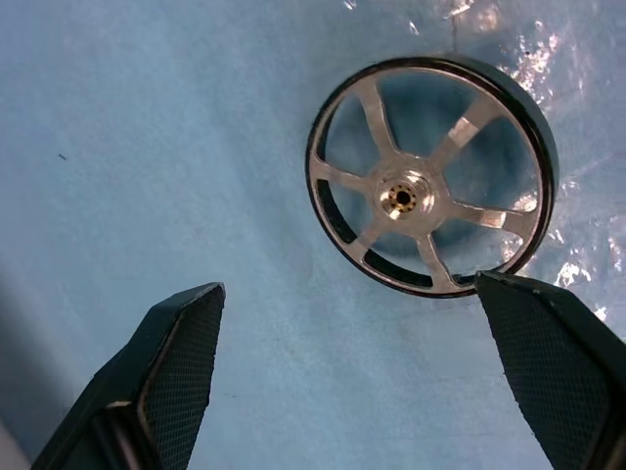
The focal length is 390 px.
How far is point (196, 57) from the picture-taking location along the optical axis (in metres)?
0.175

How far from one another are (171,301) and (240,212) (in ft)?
0.397

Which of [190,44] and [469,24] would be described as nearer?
[469,24]

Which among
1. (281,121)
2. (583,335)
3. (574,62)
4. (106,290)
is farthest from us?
(106,290)

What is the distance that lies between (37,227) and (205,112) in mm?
182

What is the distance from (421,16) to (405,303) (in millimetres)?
125

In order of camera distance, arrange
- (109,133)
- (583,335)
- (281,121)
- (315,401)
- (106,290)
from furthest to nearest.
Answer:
(106,290) > (315,401) > (109,133) > (281,121) > (583,335)

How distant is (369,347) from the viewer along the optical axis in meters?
0.212

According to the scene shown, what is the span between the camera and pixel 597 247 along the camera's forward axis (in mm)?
150

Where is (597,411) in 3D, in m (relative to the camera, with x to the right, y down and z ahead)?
(0.045, 0.027, 0.061)

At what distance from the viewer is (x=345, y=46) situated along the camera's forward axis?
149mm

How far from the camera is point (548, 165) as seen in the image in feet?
0.392

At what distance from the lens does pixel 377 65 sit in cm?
12.8

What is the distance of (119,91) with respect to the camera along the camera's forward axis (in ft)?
0.652

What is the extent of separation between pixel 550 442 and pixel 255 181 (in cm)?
15.6

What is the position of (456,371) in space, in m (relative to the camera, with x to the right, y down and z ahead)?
(0.073, 0.067, 0.199)

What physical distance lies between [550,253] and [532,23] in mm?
87

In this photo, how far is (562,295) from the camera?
0.078m

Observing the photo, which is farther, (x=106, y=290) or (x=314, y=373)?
(x=106, y=290)

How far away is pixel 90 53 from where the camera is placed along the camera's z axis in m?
0.195

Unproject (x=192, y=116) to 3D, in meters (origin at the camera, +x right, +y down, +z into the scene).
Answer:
(-0.061, -0.063, 0.189)

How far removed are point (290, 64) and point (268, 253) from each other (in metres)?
0.095

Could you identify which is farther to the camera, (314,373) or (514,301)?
(314,373)
